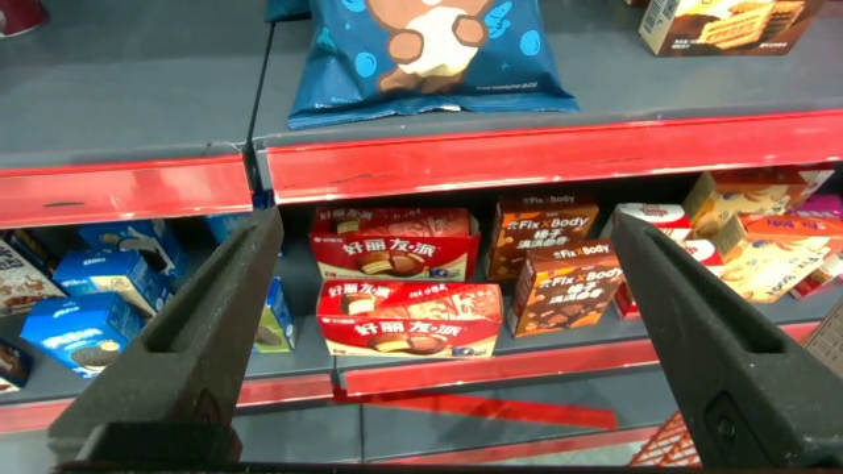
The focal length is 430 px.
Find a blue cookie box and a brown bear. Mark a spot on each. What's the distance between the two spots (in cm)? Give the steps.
Blue cookie box: at (74, 323), depth: about 55.6 cm
Brown bear: at (437, 30), depth: about 27.7 cm
Difference in the image plane: about 51.9 cm
Depth difference = 55.6 - 27.7 = 27.9 cm
Straight-line distance = sqrt(difference in the image plane^2 + depth difference^2) = sqrt(51.9^2 + 27.9^2) = 58.9 cm
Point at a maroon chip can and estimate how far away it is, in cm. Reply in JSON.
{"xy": [24, 24], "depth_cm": 40.3}
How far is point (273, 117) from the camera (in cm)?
32.5
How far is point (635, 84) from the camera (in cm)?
37.0
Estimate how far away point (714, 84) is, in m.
0.373
